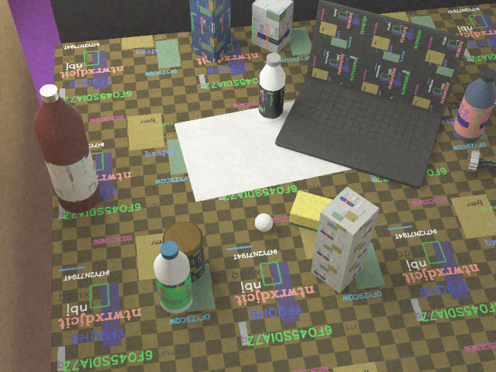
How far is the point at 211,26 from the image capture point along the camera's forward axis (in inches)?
65.11

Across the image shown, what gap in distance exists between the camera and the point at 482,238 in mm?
1445

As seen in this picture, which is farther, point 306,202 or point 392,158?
point 392,158

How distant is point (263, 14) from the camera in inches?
66.71

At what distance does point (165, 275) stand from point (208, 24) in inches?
26.74

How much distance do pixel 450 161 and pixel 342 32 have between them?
14.64 inches

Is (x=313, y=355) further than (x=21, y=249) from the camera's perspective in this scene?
No

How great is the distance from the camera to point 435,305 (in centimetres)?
135.1

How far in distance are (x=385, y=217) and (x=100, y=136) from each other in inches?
25.56

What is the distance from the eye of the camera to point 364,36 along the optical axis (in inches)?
62.09

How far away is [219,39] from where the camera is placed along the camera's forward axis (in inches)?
67.11

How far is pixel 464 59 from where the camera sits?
1.763 m

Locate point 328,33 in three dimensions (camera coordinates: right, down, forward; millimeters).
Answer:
(182, -342, 1605)

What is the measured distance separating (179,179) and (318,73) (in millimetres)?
429

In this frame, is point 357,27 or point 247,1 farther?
point 247,1

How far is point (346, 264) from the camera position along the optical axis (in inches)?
50.41

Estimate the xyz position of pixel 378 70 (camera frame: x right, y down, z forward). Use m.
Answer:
(0.295, -0.260, 1.617)

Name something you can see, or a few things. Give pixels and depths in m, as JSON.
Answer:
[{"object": "bottle", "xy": [476, 108], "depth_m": 1.513}]
